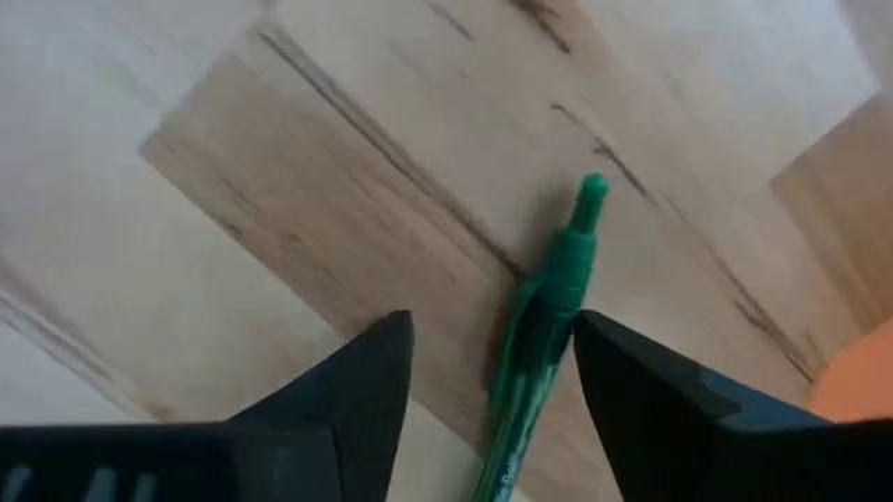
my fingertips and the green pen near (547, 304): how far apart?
The green pen near (547, 304) sits 1.4 centimetres from the gripper's fingertips.
